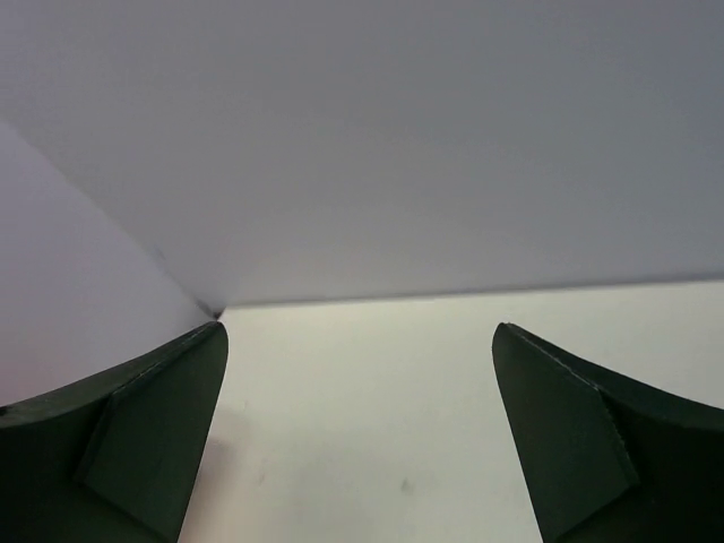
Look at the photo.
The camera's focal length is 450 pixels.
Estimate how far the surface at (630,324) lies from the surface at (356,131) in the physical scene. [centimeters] 34.4 cm
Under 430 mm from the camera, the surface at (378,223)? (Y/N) N
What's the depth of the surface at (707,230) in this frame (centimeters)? 41.0 cm
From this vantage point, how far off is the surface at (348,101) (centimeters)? 42.9 cm
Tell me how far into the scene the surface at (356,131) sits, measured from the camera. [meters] 0.453 m
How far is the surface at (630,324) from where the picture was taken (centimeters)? 45.5 cm
